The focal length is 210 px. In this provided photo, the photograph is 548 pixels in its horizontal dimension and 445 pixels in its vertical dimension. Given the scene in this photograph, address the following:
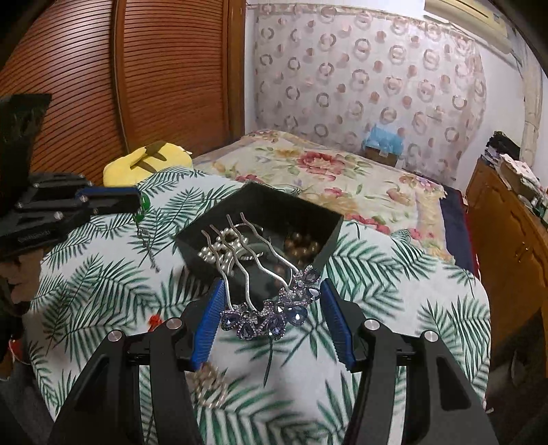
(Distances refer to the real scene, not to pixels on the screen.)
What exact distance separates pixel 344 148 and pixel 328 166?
39.81 inches

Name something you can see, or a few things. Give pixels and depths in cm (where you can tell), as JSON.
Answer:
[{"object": "silver hair comb", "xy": [271, 315], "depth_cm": 11.7}, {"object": "open black box", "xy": [329, 236]}, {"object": "green beads", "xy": [145, 205], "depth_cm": 14.2}, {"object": "pearl strand", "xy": [209, 387]}, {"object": "floral bed", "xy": [325, 171], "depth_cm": 103.9}]

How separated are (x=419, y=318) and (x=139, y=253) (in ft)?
1.166

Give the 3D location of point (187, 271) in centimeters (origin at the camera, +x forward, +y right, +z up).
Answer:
(22.9, -9.9, -4.7)

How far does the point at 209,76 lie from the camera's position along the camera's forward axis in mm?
934

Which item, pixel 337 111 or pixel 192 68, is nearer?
pixel 192 68

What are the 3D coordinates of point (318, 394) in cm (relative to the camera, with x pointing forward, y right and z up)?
(13.4, 3.7, -13.6)

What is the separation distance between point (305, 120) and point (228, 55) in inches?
44.22

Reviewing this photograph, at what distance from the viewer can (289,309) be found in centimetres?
11.9

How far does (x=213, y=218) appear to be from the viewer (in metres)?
0.230

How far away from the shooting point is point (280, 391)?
137mm

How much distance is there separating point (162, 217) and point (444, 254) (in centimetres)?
88.8

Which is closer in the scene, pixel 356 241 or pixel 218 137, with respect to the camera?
pixel 356 241

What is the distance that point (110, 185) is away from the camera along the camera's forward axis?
494 mm

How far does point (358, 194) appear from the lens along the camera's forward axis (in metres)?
0.898

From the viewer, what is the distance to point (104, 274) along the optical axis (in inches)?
8.44

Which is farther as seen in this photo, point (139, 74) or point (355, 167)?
point (355, 167)

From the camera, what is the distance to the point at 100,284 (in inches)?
7.97
